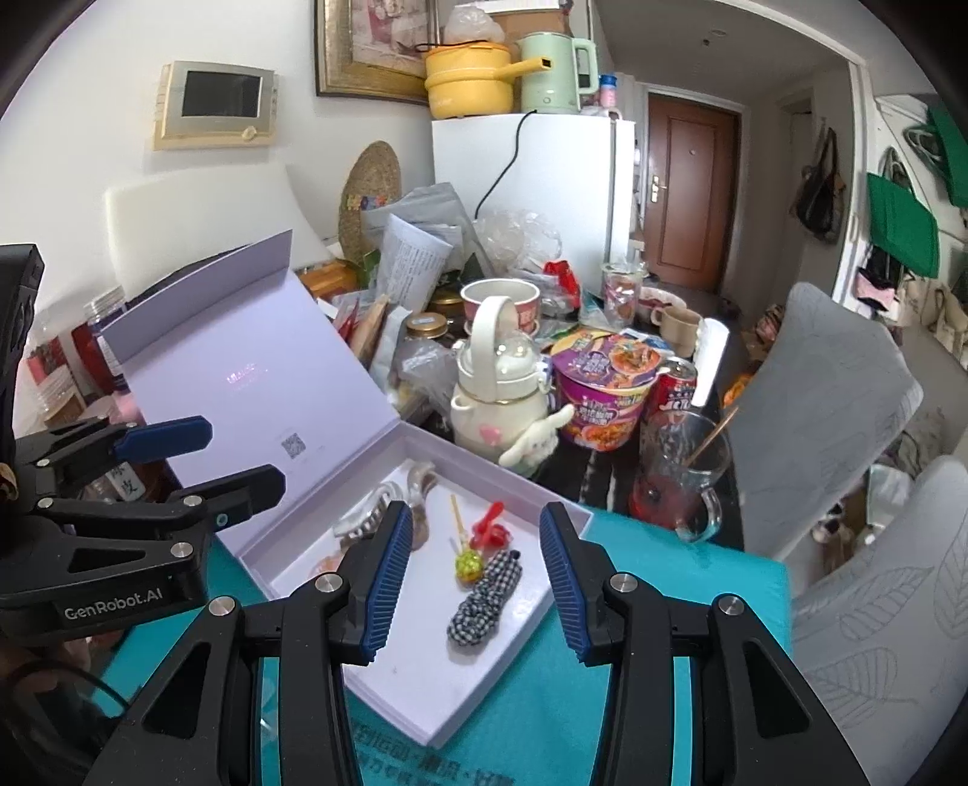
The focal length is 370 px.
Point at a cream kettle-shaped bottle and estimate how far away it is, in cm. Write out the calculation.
Pixel: (502, 383)
Edges: (498, 458), (502, 296)
Span in the image = √((502 − 498)² + (458 − 296)²) = 162 px
True span ≈ 14.8 cm
Depth = focal length × true span ÷ span in the image = 370 × 14.8 ÷ 162 = 33.8 cm
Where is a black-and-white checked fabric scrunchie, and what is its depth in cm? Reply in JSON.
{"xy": [478, 612], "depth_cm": 25.8}
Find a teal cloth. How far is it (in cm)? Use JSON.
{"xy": [536, 727], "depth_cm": 20.1}
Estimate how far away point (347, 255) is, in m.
0.552
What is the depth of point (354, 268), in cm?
58.0
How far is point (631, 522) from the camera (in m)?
0.335
